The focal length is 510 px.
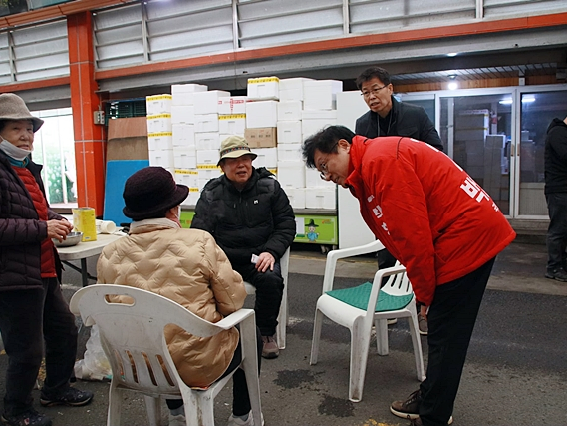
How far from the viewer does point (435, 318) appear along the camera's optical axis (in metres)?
2.15

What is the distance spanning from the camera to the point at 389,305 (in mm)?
2862

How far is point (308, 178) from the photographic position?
6.34 metres

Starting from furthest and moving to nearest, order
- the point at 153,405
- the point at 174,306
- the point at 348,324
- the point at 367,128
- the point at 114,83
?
the point at 114,83 > the point at 367,128 > the point at 348,324 > the point at 153,405 > the point at 174,306

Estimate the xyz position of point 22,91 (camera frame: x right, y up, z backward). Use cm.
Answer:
(-518, 241, -1015)

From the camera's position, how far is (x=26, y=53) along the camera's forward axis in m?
10.1

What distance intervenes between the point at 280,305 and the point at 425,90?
5.76m

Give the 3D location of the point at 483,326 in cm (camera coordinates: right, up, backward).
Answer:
(152, -86, -385)

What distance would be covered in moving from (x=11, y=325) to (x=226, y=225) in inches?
57.2

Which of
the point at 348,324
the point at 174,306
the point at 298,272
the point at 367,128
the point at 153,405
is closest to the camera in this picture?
the point at 174,306

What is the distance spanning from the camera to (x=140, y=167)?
8.42 metres

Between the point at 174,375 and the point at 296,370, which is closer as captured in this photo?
the point at 174,375

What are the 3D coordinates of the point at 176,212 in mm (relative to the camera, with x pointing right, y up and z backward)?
(-439, 4, -2104)

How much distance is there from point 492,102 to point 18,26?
8.82 meters

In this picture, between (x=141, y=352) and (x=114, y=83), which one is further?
(x=114, y=83)

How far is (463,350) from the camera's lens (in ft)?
7.03

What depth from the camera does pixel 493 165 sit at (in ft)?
25.8

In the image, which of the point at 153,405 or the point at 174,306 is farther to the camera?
the point at 153,405

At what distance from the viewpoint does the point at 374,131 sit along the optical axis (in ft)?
11.8

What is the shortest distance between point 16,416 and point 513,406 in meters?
2.51

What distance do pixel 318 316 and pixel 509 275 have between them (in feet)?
9.92

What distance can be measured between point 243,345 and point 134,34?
7985 millimetres

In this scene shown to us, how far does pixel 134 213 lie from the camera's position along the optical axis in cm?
199
